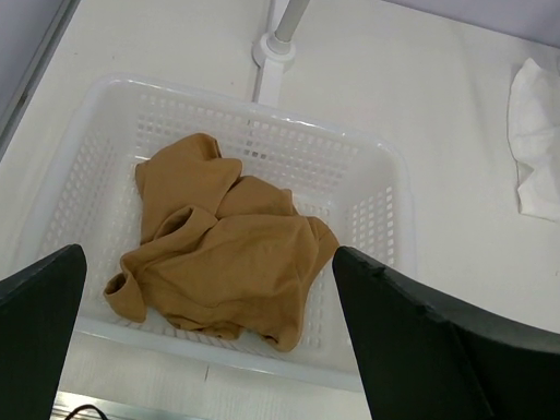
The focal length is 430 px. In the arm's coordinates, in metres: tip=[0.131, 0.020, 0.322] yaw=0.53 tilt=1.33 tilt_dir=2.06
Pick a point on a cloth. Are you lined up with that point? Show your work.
Cloth: pixel (228, 260)
Going straight down, the gripper lands at: (173, 340)
Offset right in the image ≈ 0.051 m
Offset up in the image ≈ 0.081 m
Image right, in the arm's axes = (cos(yaw), sin(yaw)) = (cos(0.53), sin(0.53)) = (0.863, 0.506)
Image up, in the arm's axes = (-sin(yaw), cos(yaw)) = (-0.506, 0.863)
Move = offset right × image right + offset up × image up = 0.051 × (0.863, 0.506) + 0.081 × (-0.506, 0.863) = (0.003, 0.096) m
Target = tip + move = (0.131, 0.020) + (0.003, 0.096) = (0.134, 0.116) m
Length of the move = √(0.003² + 0.096²) = 0.096 m
Lined up (within 0.02 m)? 0.096 ≥ 0.02, so no
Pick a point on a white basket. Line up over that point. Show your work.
White basket: pixel (346, 178)
Going straight down, the gripper lands at: (173, 340)
Offset right in the image ≈ 0.196 m
Offset up in the image ≈ 0.197 m
Image right, in the arm's axes = (cos(yaw), sin(yaw)) = (cos(0.53), sin(0.53)) = (0.863, 0.506)
Image up, in the arm's axes = (-sin(yaw), cos(yaw)) = (-0.506, 0.863)
Move = offset right × image right + offset up × image up = 0.196 × (0.863, 0.506) + 0.197 × (-0.506, 0.863) = (0.069, 0.269) m
Target = tip + move = (0.131, 0.020) + (0.069, 0.269) = (0.200, 0.289) m
Length of the move = √(0.069² + 0.269²) = 0.278 m
Lined up to begin with (within 0.02 m)? 0.278 ≥ 0.02, so no
